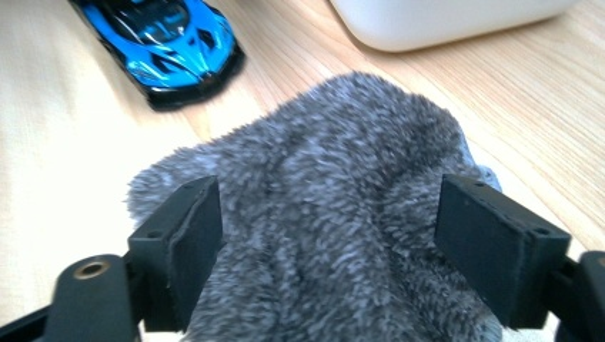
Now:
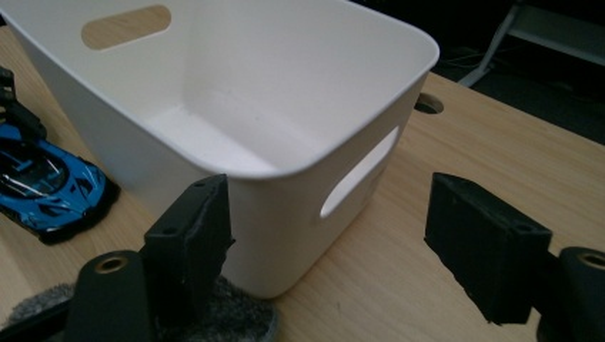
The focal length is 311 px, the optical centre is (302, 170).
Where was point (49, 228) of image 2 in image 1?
[158, 87]
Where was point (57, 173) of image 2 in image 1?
[178, 16]
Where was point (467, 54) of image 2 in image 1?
out of view
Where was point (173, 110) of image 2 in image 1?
out of view
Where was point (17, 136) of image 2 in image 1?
out of view
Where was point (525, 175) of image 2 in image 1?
out of view
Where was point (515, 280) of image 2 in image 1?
on the gripper
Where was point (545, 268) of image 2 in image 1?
on the gripper
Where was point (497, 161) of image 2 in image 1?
out of view
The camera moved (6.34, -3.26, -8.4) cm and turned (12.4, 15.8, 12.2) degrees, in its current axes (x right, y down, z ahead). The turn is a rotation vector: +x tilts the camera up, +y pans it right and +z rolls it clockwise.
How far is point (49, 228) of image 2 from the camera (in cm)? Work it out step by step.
Same point in image 1: (158, 87)
Lens distortion: small
Corrected for the turn = (158, 87) rotated by (-12.4, -15.8, -12.2) degrees = (31, 194)
Shift in y = 194 - 228 = -34 px
Pixels from centre = 194 - 170 = 24 px
Depth = (focal length × move down - pixels from centre × move ahead) / shift = (311 × (-3.26) - 24 × (-8.4)) / (-34) = (-1013.86 - (-201.6)) / (-34) = -812.26 / (-34) = 23.9 cm
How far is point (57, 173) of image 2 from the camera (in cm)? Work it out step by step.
Same point in image 1: (178, 16)
Lens distortion: small
Corrected for the turn = (178, 16) rotated by (-12.4, -15.8, -12.2) degrees = (51, 115)
Shift in y = 115 - 173 = -58 px
Pixels from centre = 115 - 170 = -55 px
Depth = (focal length × move down - pixels from centre × move ahead) / shift = (311 × (-3.26) - (-55) × (-8.4)) / (-58) = (-1013.86 - 462) / (-58) = -1475.86 / (-58) = 25.4 cm
